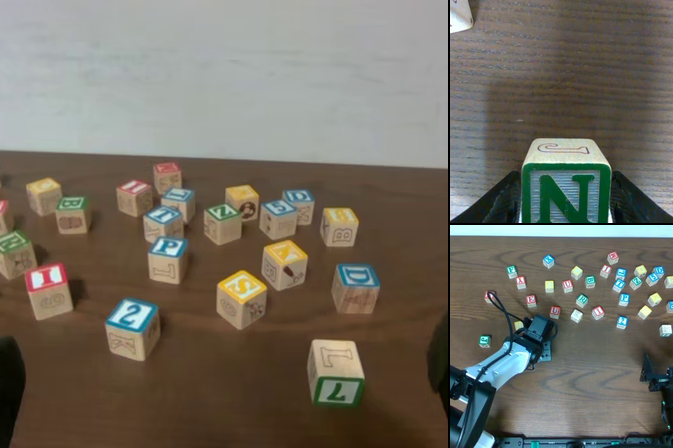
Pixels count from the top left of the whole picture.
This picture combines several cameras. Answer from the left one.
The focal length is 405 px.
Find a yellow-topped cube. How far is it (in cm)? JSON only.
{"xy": [242, 297], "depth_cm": 30.6}
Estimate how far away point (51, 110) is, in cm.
58.9
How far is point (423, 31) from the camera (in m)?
0.51
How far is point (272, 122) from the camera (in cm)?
58.0
